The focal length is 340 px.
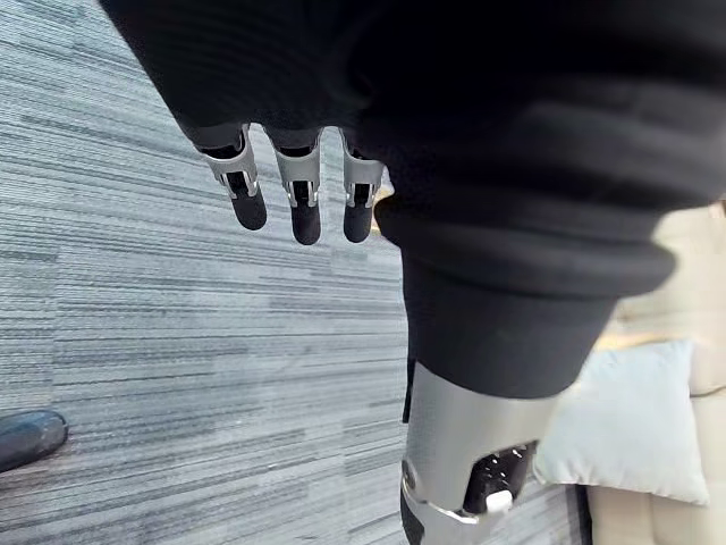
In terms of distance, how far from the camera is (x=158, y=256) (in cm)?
57.0

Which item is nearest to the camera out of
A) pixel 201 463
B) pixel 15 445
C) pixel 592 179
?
pixel 592 179

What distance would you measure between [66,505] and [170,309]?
295 millimetres

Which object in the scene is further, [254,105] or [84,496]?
[84,496]

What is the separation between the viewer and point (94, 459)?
49.2cm

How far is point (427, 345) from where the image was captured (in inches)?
2.77

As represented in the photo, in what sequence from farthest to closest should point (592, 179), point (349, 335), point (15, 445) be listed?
1. point (349, 335)
2. point (15, 445)
3. point (592, 179)

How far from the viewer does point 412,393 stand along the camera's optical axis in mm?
78

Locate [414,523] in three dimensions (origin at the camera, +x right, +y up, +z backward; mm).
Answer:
(12, -64, -92)

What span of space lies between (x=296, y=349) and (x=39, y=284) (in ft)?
1.304

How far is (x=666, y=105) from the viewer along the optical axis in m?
0.046

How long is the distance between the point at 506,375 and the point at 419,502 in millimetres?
46

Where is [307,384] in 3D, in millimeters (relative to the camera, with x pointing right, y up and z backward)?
(-127, -201, -683)

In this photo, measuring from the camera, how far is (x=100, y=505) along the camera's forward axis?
487 millimetres

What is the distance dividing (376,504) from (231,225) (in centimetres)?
64.3

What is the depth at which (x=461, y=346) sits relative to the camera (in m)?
0.066

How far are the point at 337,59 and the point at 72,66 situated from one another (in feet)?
2.421

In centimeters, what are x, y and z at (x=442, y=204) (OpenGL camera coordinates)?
(1.2, 1.3, -5.9)

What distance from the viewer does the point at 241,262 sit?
64.1 centimetres

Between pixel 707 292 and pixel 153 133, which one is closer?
pixel 153 133

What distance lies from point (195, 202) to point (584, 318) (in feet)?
2.188

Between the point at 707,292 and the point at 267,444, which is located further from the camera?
the point at 707,292

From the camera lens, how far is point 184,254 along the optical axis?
23.25 inches
